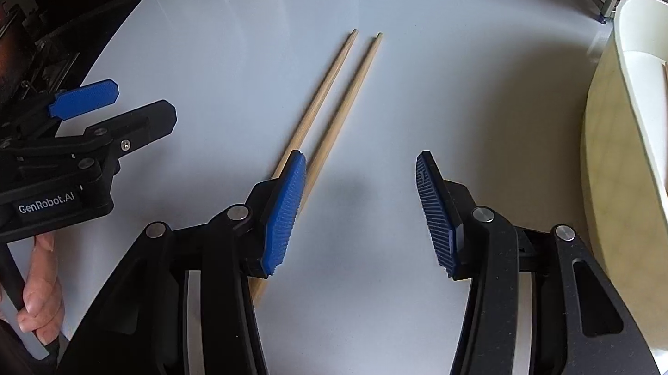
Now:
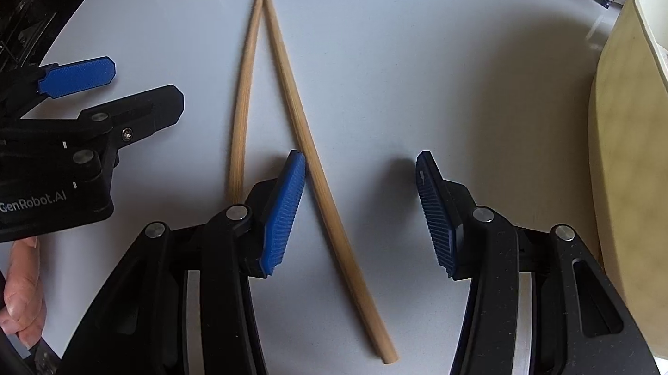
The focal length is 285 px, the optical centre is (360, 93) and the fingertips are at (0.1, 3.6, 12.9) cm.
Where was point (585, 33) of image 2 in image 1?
[585, 51]
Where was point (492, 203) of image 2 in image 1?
[492, 205]
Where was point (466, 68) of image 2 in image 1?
[471, 97]
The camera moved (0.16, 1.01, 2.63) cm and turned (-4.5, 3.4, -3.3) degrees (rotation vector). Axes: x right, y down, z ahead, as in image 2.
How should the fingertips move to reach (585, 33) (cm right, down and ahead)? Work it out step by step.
Same point in image 1: (585, 51)
Lens distortion: too large to triangulate
Depth by eye ≈ 18.8 cm
Right of the camera ≈ 19.8 cm
Down from the camera ≈ -5.3 cm
Offset = (right, down, depth) − fingertips = (19.8, -5.3, 18.8) − (0.1, 3.6, 12.9) = (19.7, -8.9, 5.9) cm
Between the fingers? no
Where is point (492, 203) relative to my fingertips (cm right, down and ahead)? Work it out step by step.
Same point in image 1: (492, 205)
Lens distortion: too large to triangulate
Depth by eye ≈ 11.6 cm
Right of the camera ≈ 6.2 cm
Down from the camera ≈ 5.2 cm
Offset = (right, down, depth) − fingertips = (6.2, 5.2, 11.6) − (0.1, 3.6, 12.9) = (6.1, 1.6, -1.3) cm
Between the fingers? no
